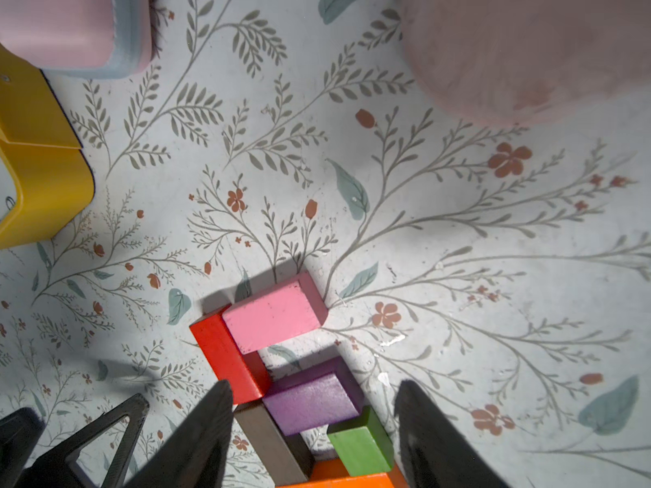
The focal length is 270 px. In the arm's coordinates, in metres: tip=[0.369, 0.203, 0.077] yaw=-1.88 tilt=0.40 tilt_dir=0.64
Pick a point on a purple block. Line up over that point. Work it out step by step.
Purple block: pixel (318, 397)
Spot straight below the gripper: (359, 305)
Gap right in the image ≈ -0.020 m
Gap up in the image ≈ -0.056 m
Image right, in the arm's axes = (cos(yaw), sin(yaw)) = (cos(-1.88), sin(-1.88)) = (-0.304, -0.953)
Image up, in the arm's axes = (-sin(yaw), cos(yaw)) = (0.953, -0.304)
Move = gap right × image right + gap up × image up = -0.020 × (-0.304, -0.953) + (-0.056) × (0.953, -0.304) = (-0.047, 0.036) m
New position = tip + move = (0.369, 0.203) + (-0.047, 0.036) = (0.322, 0.239) m
Distance to move = √((-0.047)² + 0.036²) = 0.059 m
Lined up already (within 0.02 m)? 0.059 ≥ 0.02, so no
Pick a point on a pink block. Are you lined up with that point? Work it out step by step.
Pink block: pixel (282, 312)
Spot straight below the gripper: (359, 305)
Gap right in the image ≈ -0.041 m
Gap up in the image ≈ -0.004 m
Image right, in the arm's axes = (cos(yaw), sin(yaw)) = (cos(-1.88), sin(-1.88)) = (-0.304, -0.953)
Image up, in the arm's axes = (-sin(yaw), cos(yaw)) = (0.953, -0.304)
Move = gap right × image right + gap up × image up = -0.041 × (-0.304, -0.953) + (-0.004) × (0.953, -0.304) = (0.009, 0.040) m
New position = tip + move = (0.369, 0.203) + (0.009, 0.040) = (0.378, 0.243) m
Distance to move = √(0.009² + 0.040²) = 0.041 m
Lined up (within 0.02 m)? 0.041 ≥ 0.02, so no
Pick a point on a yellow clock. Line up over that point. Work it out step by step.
Yellow clock: pixel (17, 184)
Spot straight below the gripper: (359, 305)
Gap right in the image ≈ -0.196 m
Gap up in the image ≈ 0.061 m
Image right, in the arm's axes = (cos(yaw), sin(yaw)) = (cos(-1.88), sin(-1.88)) = (-0.304, -0.953)
Image up, in the arm's axes = (-sin(yaw), cos(yaw)) = (0.953, -0.304)
Move = gap right × image right + gap up × image up = -0.196 × (-0.304, -0.953) + 0.061 × (0.953, -0.304) = (0.118, 0.168) m
New position = tip + move = (0.369, 0.203) + (0.118, 0.168) = (0.487, 0.371) m
Distance to move = √(0.118² + 0.168²) = 0.205 m
Lined up already (within 0.02 m)? 0.205 ≥ 0.02, so no
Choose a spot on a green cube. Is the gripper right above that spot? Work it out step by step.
Green cube: pixel (359, 438)
Spot straight below the gripper: (359, 305)
Gap right in the image ≈ 0.006 m
Gap up in the image ≈ -0.075 m
Image right, in the arm's axes = (cos(yaw), sin(yaw)) = (cos(-1.88), sin(-1.88)) = (-0.304, -0.953)
Image up, in the arm's axes = (-sin(yaw), cos(yaw)) = (0.953, -0.304)
Move = gap right × image right + gap up × image up = 0.006 × (-0.304, -0.953) + (-0.075) × (0.953, -0.304) = (-0.073, 0.017) m
New position = tip + move = (0.369, 0.203) + (-0.073, 0.017) = (0.296, 0.220) m
Distance to move = √((-0.073)² + 0.017²) = 0.075 m
Lined up (within 0.02 m)? 0.075 ≥ 0.02, so no
